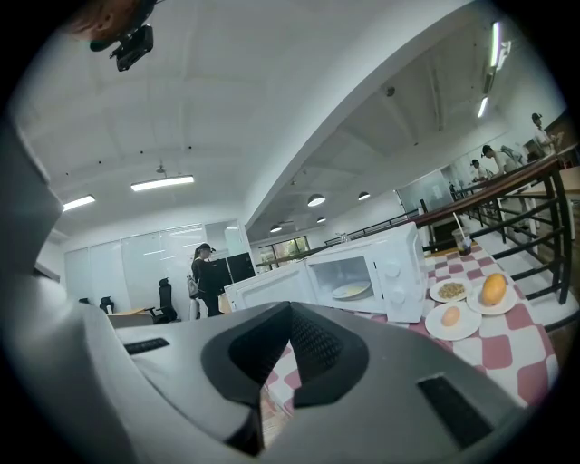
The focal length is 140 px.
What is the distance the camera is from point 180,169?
2.428 m

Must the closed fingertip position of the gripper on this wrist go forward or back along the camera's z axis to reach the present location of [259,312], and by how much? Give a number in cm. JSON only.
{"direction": "back", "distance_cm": 2.6}

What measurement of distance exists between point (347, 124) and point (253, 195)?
2.606 meters

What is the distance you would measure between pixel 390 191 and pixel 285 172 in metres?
4.099

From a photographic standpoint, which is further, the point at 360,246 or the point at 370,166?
the point at 370,166

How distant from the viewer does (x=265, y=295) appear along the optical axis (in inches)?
19.02

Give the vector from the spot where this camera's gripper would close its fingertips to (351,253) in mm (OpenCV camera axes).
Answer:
(204, 13, 307)

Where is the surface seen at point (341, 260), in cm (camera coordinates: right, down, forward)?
(28.6, 15.4, 72.4)

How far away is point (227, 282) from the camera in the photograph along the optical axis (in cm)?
174.1

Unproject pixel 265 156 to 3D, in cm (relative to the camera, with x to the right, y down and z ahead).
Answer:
(-39.9, -129.4, 211.3)

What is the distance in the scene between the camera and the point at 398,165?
136.50 inches

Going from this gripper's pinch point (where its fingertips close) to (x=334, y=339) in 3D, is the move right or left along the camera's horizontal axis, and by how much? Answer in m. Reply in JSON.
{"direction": "right", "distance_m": 0.030}

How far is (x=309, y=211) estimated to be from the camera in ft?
16.883

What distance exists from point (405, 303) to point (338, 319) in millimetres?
353

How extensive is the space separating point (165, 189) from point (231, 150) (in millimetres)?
1801

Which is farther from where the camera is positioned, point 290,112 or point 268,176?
point 268,176

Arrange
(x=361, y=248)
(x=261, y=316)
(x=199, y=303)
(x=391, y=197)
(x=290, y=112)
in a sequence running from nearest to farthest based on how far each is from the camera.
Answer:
(x=261, y=316)
(x=361, y=248)
(x=290, y=112)
(x=199, y=303)
(x=391, y=197)

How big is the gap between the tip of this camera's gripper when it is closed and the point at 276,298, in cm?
44.8

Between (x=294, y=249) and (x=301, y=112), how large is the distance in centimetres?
424.4

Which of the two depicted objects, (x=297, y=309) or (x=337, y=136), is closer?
(x=297, y=309)

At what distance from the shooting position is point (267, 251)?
15.977ft

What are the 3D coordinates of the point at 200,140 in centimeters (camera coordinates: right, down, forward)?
(-172.7, -178.9, 208.3)

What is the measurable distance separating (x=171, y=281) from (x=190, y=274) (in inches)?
56.05

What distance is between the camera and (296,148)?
1.472 meters

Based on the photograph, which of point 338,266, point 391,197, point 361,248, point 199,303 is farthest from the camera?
point 391,197

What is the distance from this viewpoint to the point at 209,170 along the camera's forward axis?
287.7 cm

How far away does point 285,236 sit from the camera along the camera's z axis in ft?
16.877
